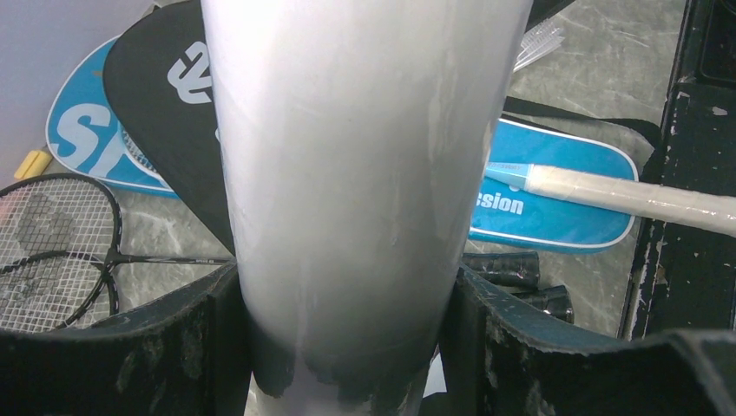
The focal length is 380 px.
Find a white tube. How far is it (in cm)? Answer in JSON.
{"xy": [667, 204], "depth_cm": 27.8}
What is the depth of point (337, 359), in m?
0.095
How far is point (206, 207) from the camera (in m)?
0.390
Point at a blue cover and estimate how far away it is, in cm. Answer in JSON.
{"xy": [520, 218], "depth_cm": 32.2}
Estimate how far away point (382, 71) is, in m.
0.061
